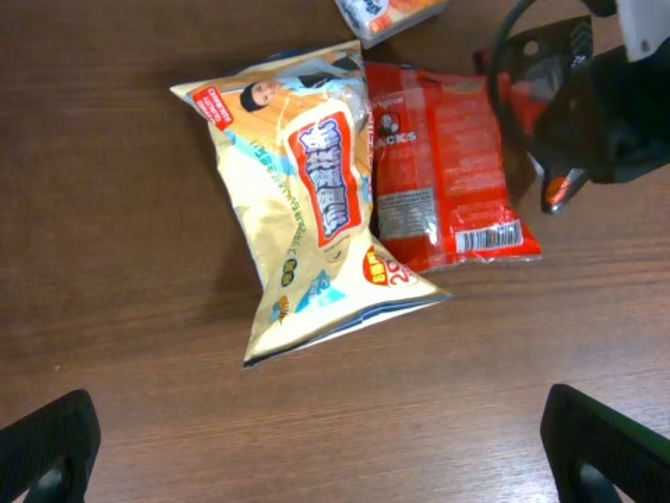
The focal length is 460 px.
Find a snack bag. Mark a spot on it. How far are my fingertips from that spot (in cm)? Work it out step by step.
Where the fingertips would meet: pixel (319, 413), depth ≈ 9.5 cm
Snack bag: pixel (286, 113), depth ≈ 28.5 cm
Ahead = object depth − fingertip depth = 28.5 − 9.5 = 19.0 cm
Right of the fingertips ≈ -2.2 cm
Down from the fingertips ≈ -12.1 cm
Total distance = √(ahead² + right² + down²) = √(19.0² + (-2.2)² + (-12.1)²) = 22.6 cm
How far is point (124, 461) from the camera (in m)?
0.30
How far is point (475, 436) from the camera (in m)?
0.33
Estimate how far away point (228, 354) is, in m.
0.32
